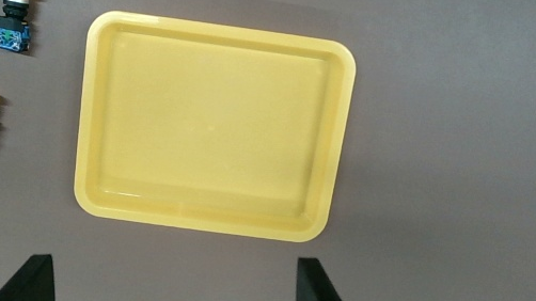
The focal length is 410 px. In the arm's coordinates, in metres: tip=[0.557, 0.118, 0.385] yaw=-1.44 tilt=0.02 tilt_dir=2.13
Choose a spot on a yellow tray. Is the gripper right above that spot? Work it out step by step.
Yellow tray: pixel (213, 123)
Where the gripper would land: (201, 125)
Gap right in the image ≈ 0.015 m
Gap up in the image ≈ 0.003 m
Image right, in the arm's axes = (cos(yaw), sin(yaw)) = (cos(-1.44), sin(-1.44)) = (0.130, -0.991)
Image up, in the arm's axes = (-sin(yaw), cos(yaw)) = (0.991, 0.130)
Move = gap right × image right + gap up × image up = 0.015 × (0.130, -0.991) + 0.003 × (0.991, 0.130) = (0.005, -0.014) m
New position = tip + move = (0.557, 0.118) + (0.005, -0.014) = (0.562, 0.104) m
Length of the move = √(0.005² + (-0.014)²) = 0.015 m
Lined up (within 0.02 m)? 0.015 < 0.02, so yes
